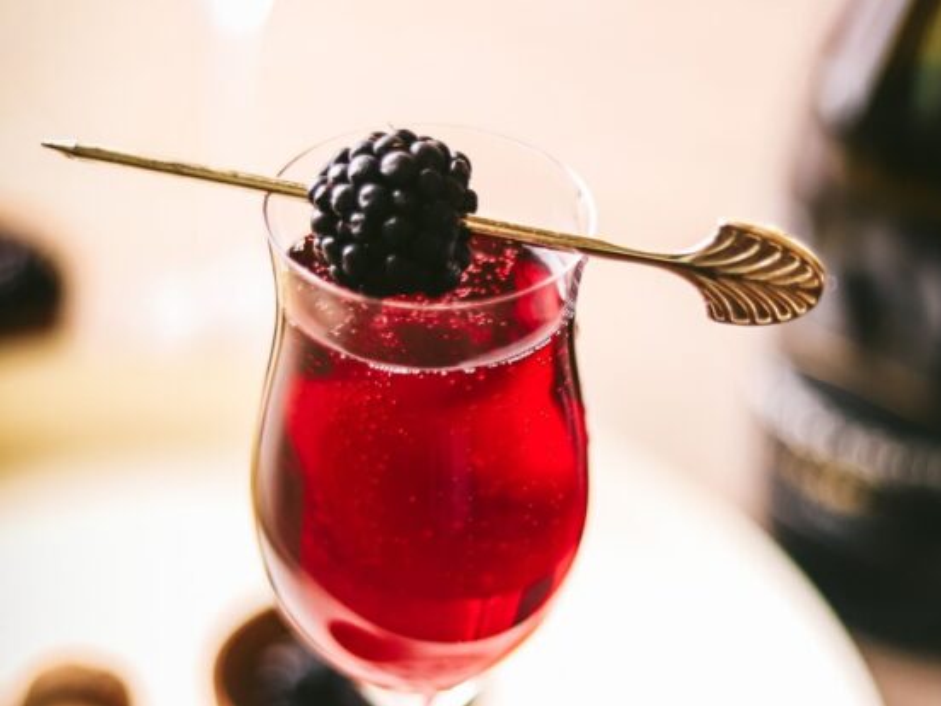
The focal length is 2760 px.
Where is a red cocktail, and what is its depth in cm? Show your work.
Location: (425, 469)
Edge pixels: (389, 686), (481, 243)
Apparent size = √((481 − 389)² + (686 − 243)²) = 452 px
Actual size ≈ 7.3 cm
Distance from the camera = focal length × actual size ÷ apparent size = 2760 × 7.3 ÷ 452 = 44.6 cm
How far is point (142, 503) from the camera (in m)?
0.647
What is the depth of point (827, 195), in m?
0.646
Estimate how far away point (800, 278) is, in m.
0.414
